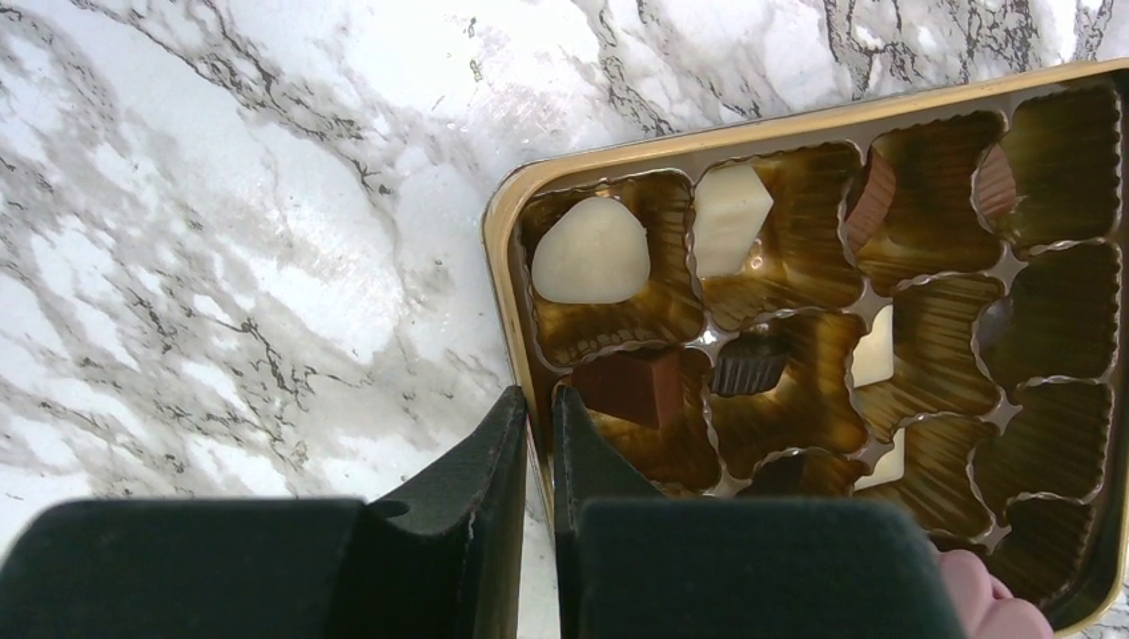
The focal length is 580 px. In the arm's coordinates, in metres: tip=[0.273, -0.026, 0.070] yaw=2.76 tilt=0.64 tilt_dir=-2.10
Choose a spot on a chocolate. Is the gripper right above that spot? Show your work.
Chocolate: at (629, 382)
Spot straight below the gripper: (529, 340)
Error right in the picture ≈ 0.026 m
Error up in the picture ≈ -0.001 m
Picture right, in the arm's axes = (cos(yaw), sin(yaw)) = (cos(2.76), sin(2.76)) = (-0.928, 0.372)
Picture up, in the arm's axes = (-sin(yaw), cos(yaw)) = (-0.372, -0.928)
Move = error right × picture right + error up × picture up = 0.026 × (-0.928, 0.372) + (-0.001) × (-0.372, -0.928) = (-0.024, 0.011) m
Target = tip + move = (0.273, -0.026) + (-0.024, 0.011) = (0.249, -0.015) m
Distance to move = √((-0.024)² + 0.011²) = 0.026 m
Lined up (within 0.02 m)? 0.026 ≥ 0.02, so no
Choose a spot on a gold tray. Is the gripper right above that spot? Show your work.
Gold tray: at (1005, 412)
Spot straight below the gripper: (529, 340)
Error right in the picture ≈ 0.155 m
Error up in the picture ≈ -0.018 m
Picture right, in the arm's axes = (cos(yaw), sin(yaw)) = (cos(2.76), sin(2.76)) = (-0.928, 0.372)
Picture up, in the arm's axes = (-sin(yaw), cos(yaw)) = (-0.372, -0.928)
Move = error right × picture right + error up × picture up = 0.155 × (-0.928, 0.372) + (-0.018) × (-0.372, -0.928) = (-0.137, 0.074) m
Target = tip + move = (0.273, -0.026) + (-0.137, 0.074) = (0.136, 0.048) m
Distance to move = √((-0.137)² + 0.074²) = 0.156 m
Lined up (within 0.02 m)? 0.156 ≥ 0.02, so no
